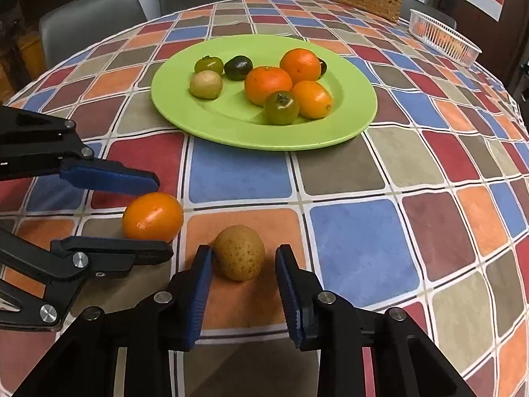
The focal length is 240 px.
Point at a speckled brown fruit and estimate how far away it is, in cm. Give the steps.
Position in the image: (239, 258)
Endpoints: (232, 225), (245, 281)
Apparent span = √((245 − 232)² + (281 − 225)²) = 57 px
Real span ≈ 2.9 cm
Depth = focal length × real span / apparent span = 240 × 2.9 / 57 = 12.2 cm
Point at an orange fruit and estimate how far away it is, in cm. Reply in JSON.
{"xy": [152, 216], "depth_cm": 11.9}
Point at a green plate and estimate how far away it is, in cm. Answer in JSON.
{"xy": [225, 127], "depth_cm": 17.1}
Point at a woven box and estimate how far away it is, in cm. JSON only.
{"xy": [365, 4], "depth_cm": 57.5}
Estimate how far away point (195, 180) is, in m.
0.163
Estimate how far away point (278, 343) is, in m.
0.104
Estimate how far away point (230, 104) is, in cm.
20.7
